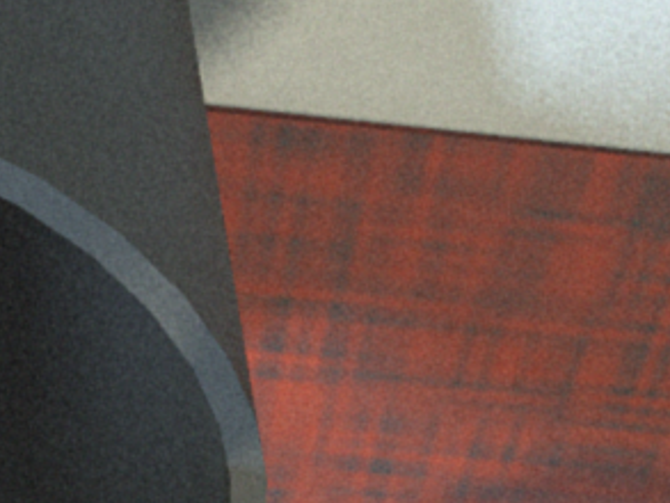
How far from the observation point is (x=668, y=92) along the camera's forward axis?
219mm

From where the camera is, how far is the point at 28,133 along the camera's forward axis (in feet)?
0.381

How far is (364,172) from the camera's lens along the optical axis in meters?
0.224

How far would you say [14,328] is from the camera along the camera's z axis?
7.55 inches
